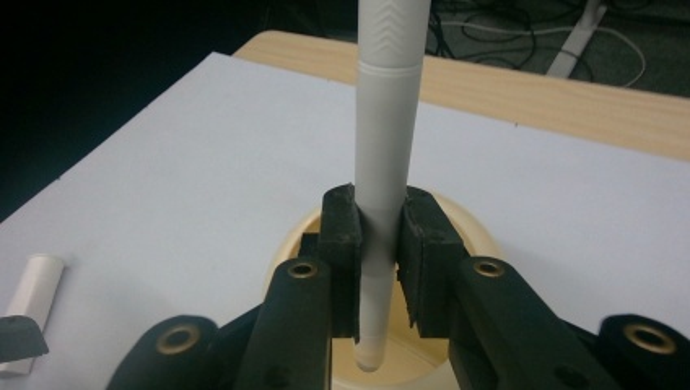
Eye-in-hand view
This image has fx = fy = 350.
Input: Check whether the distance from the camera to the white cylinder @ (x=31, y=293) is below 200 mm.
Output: no
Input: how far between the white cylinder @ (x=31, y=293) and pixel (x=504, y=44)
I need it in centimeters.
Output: approximately 154.8 cm
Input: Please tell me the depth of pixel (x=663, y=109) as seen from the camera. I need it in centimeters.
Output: approximately 29.3 cm
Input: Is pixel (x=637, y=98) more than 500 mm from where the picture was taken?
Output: no
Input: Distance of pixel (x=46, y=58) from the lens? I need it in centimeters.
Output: approximately 73.1 cm
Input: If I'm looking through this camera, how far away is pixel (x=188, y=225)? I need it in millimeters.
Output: approximately 301 mm
